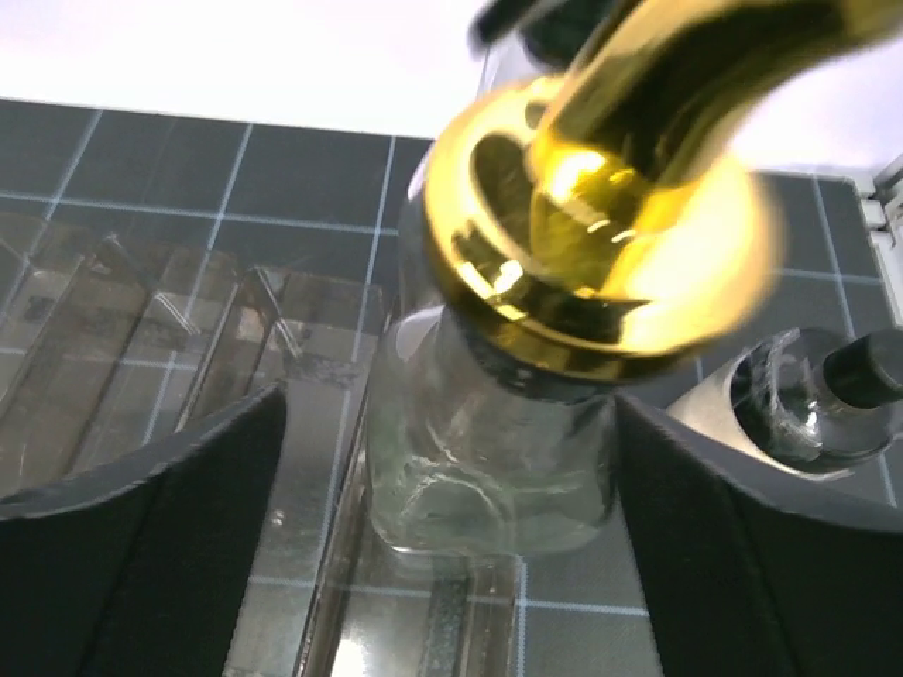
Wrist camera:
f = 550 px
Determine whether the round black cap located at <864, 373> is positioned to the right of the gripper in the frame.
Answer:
Yes
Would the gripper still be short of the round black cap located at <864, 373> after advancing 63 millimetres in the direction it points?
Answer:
No
